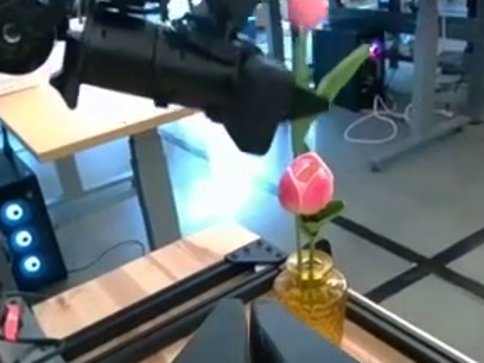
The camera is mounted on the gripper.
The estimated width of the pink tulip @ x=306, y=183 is three centimetres.
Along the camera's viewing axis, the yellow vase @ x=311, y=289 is fifty-three centimetres out.
